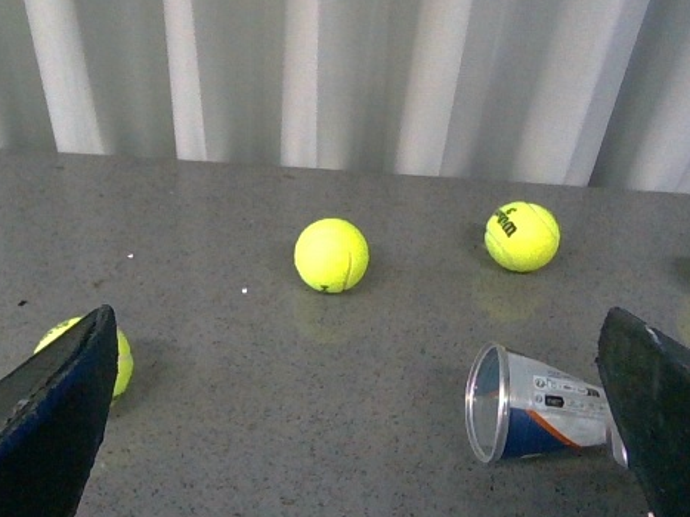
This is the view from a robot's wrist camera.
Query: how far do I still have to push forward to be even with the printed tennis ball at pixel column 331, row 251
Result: ~352mm.
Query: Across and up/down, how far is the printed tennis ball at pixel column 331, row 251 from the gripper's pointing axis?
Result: Right by 20mm / down by 222mm.
